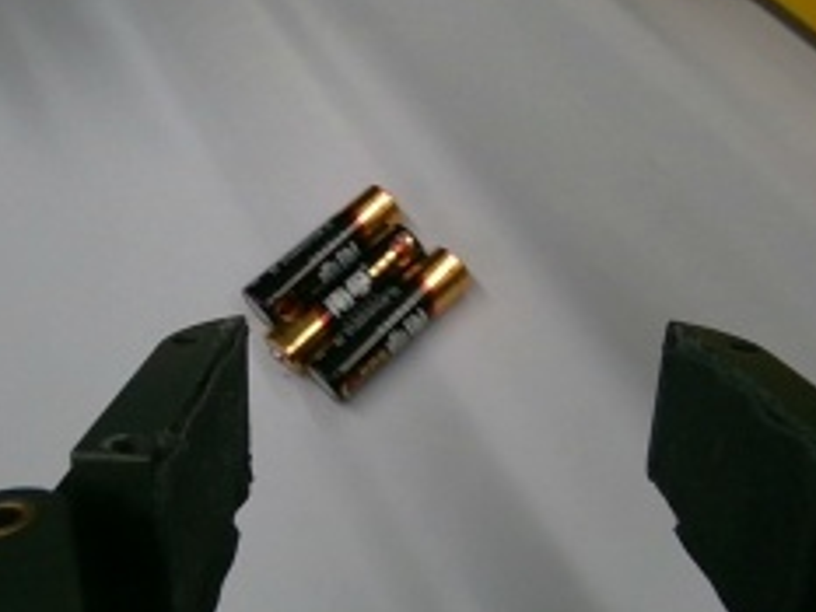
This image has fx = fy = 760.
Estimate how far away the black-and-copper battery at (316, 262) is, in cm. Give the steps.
Real size ≈ 4.8 cm
Endpoints: (260, 310), (392, 200)
Size in the image = √((392 - 260)² + (310 - 200)²) = 172 px
Distance = focal length × real size / size in the image = 760 × 4.8 / 172 = 21.2 cm
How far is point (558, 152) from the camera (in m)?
0.235
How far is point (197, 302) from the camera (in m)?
0.223
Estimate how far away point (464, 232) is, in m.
0.224
